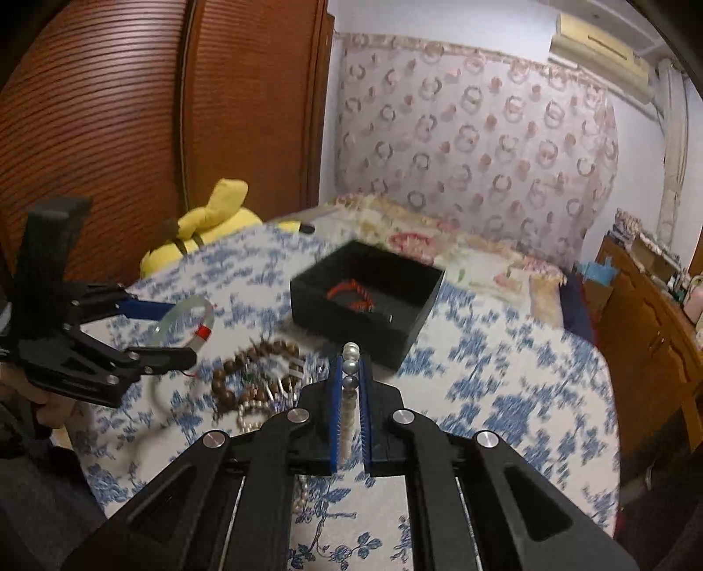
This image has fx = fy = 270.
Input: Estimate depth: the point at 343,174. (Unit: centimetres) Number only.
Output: 225.5
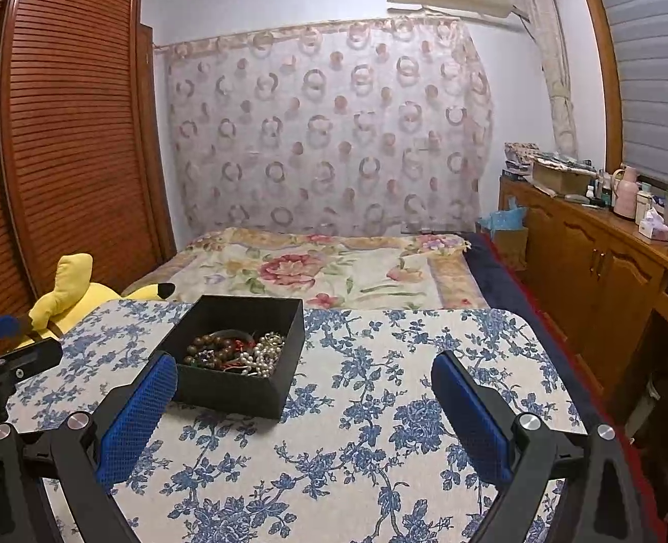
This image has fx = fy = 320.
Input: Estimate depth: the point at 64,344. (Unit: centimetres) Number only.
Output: 34.1
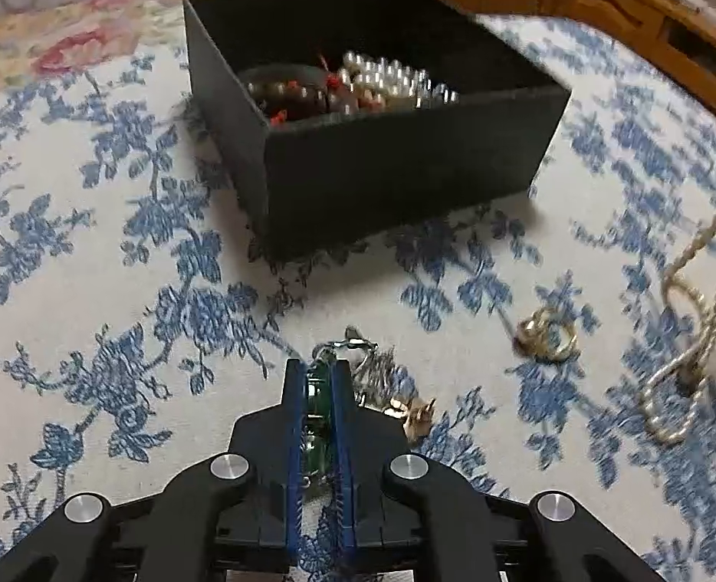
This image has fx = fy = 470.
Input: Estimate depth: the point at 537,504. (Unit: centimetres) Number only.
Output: 7.1
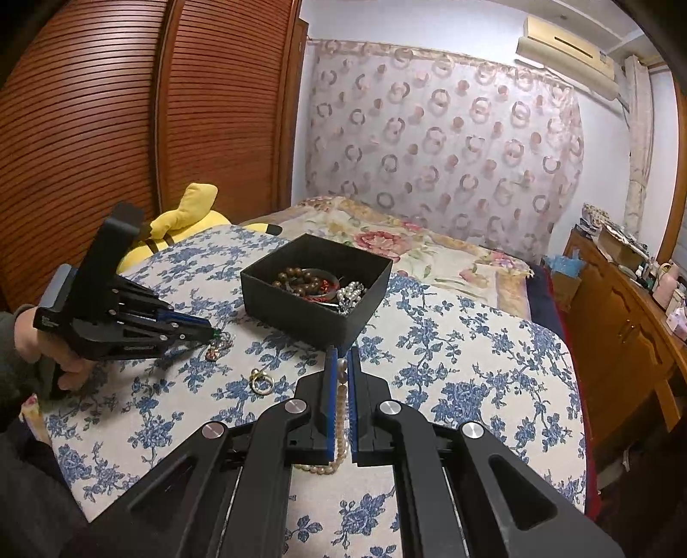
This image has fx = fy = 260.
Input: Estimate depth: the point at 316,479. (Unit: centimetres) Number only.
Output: 15.5
